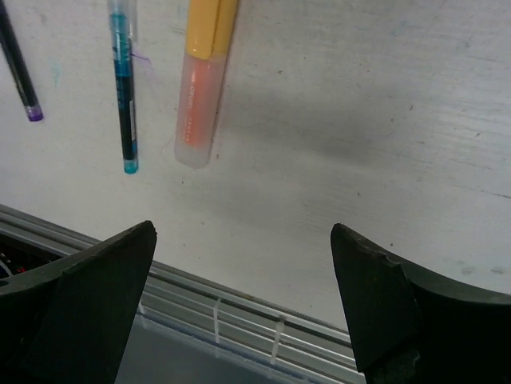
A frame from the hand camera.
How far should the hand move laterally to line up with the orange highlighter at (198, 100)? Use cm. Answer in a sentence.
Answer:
The TCP must translate sideways to align with the orange highlighter at (198, 100), by 2.8 centimetres left.
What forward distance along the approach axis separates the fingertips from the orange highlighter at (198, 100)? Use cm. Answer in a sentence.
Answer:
The forward offset of the orange highlighter at (198, 100) from the gripper's fingertips along the gripper's pointing direction is 7.7 centimetres.
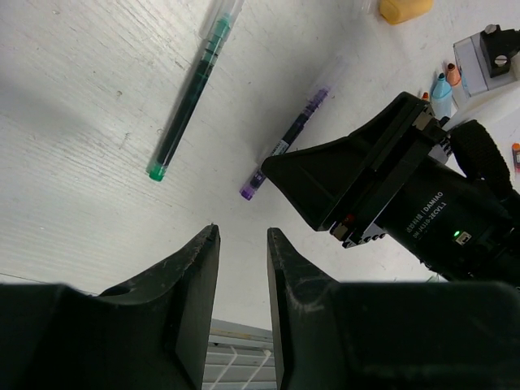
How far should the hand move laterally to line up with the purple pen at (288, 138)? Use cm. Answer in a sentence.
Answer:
The TCP must translate sideways to align with the purple pen at (288, 138), by 3.3 centimetres right.
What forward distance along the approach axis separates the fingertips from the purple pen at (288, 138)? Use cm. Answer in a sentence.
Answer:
The forward offset of the purple pen at (288, 138) from the gripper's fingertips along the gripper's pointing direction is 12.5 centimetres.
